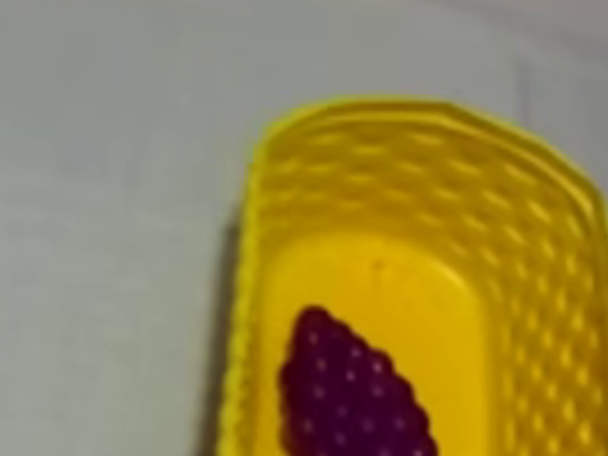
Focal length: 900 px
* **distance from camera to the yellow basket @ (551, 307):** 433 millimetres
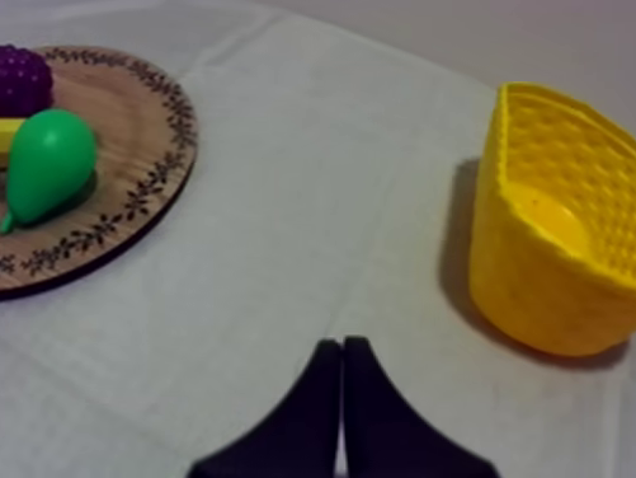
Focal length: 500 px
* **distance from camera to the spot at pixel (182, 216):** 341 millimetres
